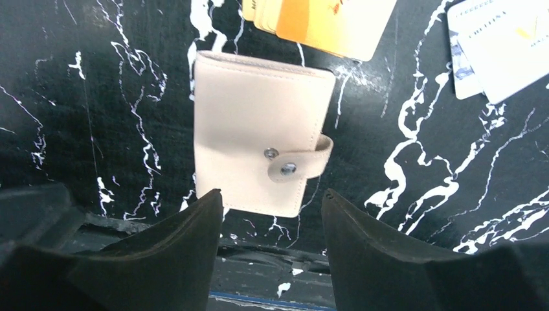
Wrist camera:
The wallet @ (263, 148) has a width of 0.09 meters.
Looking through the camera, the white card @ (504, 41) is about 0.15 meters away.
